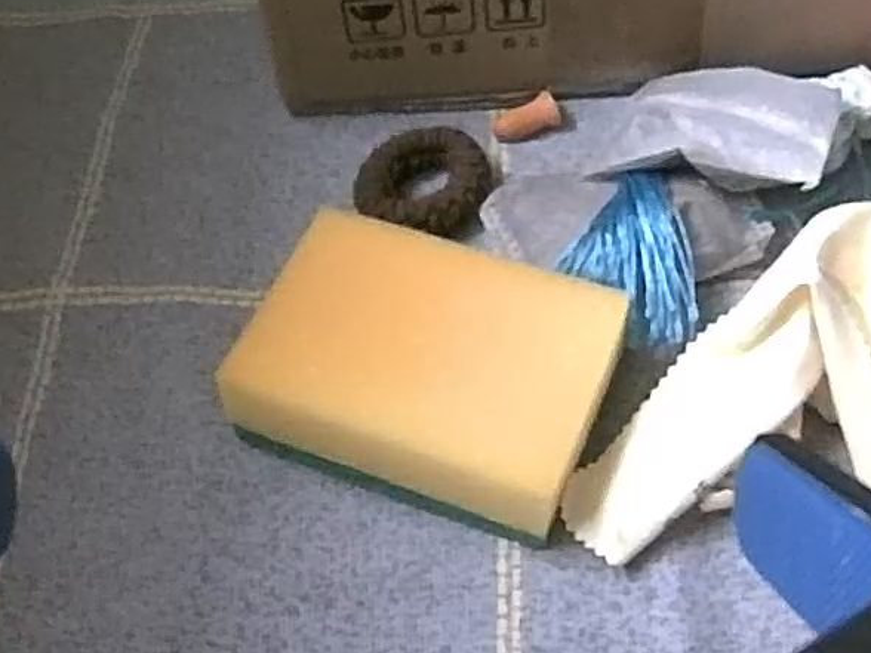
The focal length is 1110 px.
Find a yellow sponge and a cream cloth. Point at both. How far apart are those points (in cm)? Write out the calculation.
Yellow sponge: pixel (418, 364), depth ≈ 30.7 cm
Cream cloth: pixel (853, 319), depth ≈ 29.6 cm
Difference across the image ≈ 12.6 cm
Depth difference = 30.7 - 29.6 = 1.1 cm
Total distance = √(difference across the image² + depth difference²) = √(12.6² + 1.1²) = 12.6 cm
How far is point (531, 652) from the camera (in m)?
0.275
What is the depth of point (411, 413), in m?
0.297
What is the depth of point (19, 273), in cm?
38.6
